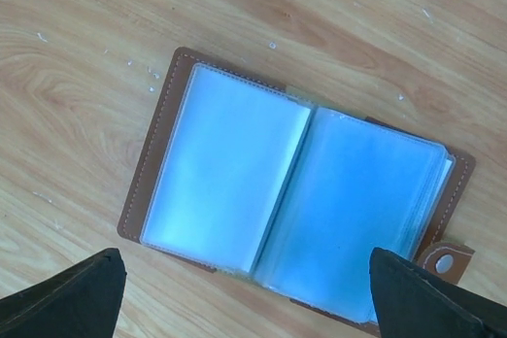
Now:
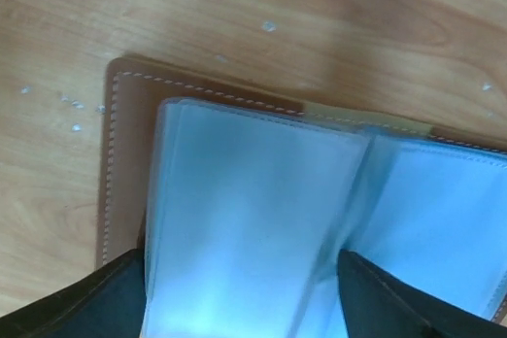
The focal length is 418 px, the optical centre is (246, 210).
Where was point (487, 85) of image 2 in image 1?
[401, 97]
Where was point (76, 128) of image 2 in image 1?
[151, 89]
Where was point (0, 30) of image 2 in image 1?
[127, 29]
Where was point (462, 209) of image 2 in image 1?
[383, 172]
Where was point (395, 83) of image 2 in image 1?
[343, 87]
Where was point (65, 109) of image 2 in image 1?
[148, 77]
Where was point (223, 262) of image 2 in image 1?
[220, 185]
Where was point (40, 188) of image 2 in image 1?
[118, 125]
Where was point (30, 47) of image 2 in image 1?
[140, 40]
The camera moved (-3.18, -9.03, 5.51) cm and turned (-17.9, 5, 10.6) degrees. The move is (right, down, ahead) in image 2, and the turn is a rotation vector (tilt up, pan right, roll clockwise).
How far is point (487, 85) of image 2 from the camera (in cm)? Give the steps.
Same point in image 1: (401, 97)
Lens distortion: small
With the camera's turn undone = (401, 97) rotated by (17.9, -5, -10.6) degrees = (342, -84)
Parallax in y = -84 − 85 = -169 px
Pixels from centre = -84 − 210 = -294 px
Depth = (focal length × move down − pixels from centre × move ahead) / parallax = (418 × (-9.03) − (-294) × 5.51) / (-169) = (-3774.54 − (-1619.94)) / (-169) = -2154.6 / (-169) = 12.7 cm
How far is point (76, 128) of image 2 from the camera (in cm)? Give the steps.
Same point in image 1: (151, 89)
Lens distortion: small
With the camera's turn undone = (151, 89) rotated by (17.9, -5, -10.6) degrees = (56, -49)
Parallax in y = -49 − 128 = -177 px
Pixels from centre = -49 − 210 = -259 px
Depth = (focal length × move down − pixels from centre × move ahead) / parallax = (418 × (-9.03) − (-259) × 5.51) / (-177) = (-3774.54 − (-1427.09)) / (-177) = -2347.45 / (-177) = 13.3 cm
